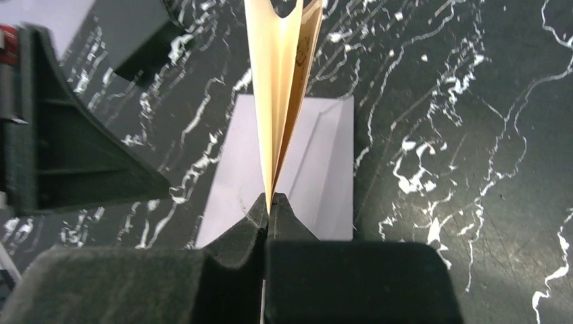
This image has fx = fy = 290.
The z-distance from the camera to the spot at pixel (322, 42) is 27.6 centimeters.
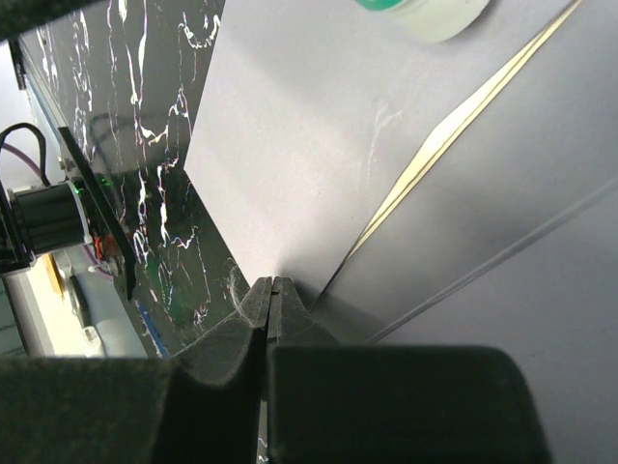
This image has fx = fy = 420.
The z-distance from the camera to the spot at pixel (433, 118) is 8.4 centimeters.
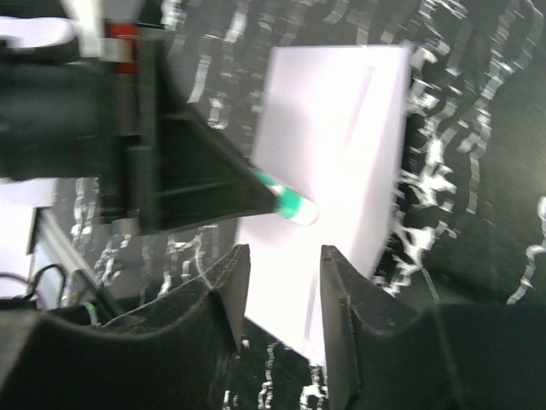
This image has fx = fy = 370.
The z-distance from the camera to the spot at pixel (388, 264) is 22.7 centimeters.
